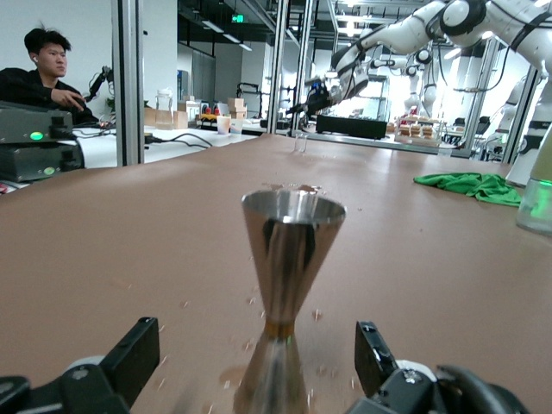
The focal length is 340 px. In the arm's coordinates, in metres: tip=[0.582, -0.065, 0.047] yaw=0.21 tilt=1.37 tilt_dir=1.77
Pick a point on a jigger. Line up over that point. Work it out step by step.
Jigger: at (294, 226)
Spot straight below the gripper: (257, 348)
Gap right in the image ≈ 0.011 m
Gap up in the image ≈ -0.020 m (as if seen from straight overhead; perspective puts the point's pixel above the landing spot)
Image right, in the arm's axes = (cos(yaw), sin(yaw)) = (cos(0.21), sin(0.21)) = (0.978, 0.208)
Image up, in the arm's axes = (-sin(yaw), cos(yaw)) = (-0.208, 0.978)
Move = gap right × image right + gap up × image up = 0.011 × (0.978, 0.208) + (-0.020) × (-0.208, 0.978) = (0.015, -0.017) m
Target = tip + move = (0.582, -0.065) + (0.015, -0.017) = (0.597, -0.082) m
Length of the move = √(0.015² + (-0.017)²) = 0.023 m
Already lined up (within 0.02 m)? 0.023 ≥ 0.02, so no
